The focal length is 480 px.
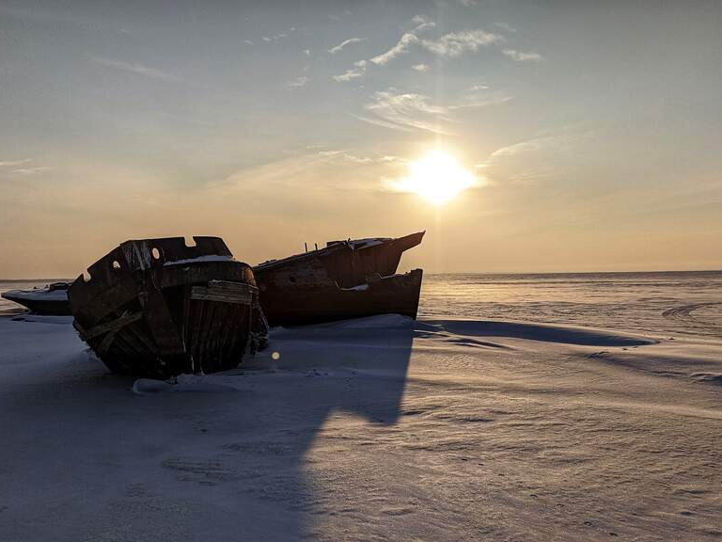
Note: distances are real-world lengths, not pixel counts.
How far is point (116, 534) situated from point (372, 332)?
8728 millimetres

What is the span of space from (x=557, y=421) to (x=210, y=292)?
4.70 meters

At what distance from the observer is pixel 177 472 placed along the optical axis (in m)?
3.44

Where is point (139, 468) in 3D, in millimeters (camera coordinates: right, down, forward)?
(-1639, 1460, 3555)

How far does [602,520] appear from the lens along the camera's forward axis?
2668 mm

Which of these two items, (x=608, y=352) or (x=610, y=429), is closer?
(x=610, y=429)

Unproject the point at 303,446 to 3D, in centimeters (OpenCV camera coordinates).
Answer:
(-47, 143, 393)

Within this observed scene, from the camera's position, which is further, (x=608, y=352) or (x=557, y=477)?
(x=608, y=352)

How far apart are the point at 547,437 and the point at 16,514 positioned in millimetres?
3778

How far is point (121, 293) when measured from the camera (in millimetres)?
6331

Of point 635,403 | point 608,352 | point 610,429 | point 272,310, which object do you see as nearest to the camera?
point 610,429

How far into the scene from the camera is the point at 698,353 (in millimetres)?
8215

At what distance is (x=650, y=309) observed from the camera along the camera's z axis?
21.2 metres

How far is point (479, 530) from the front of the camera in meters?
2.58

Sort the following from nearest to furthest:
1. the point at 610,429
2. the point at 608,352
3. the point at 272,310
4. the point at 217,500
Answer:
1. the point at 217,500
2. the point at 610,429
3. the point at 608,352
4. the point at 272,310

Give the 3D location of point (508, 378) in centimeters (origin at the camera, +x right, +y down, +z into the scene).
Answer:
(198, 146, 652)

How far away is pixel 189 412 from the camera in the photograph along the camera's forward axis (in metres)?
5.13

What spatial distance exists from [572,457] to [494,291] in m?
42.3

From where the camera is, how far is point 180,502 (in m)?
2.94

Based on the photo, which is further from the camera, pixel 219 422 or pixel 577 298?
pixel 577 298

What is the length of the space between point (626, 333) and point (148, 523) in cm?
1109

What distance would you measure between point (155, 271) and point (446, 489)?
4833 millimetres

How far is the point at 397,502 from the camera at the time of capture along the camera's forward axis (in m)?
2.88
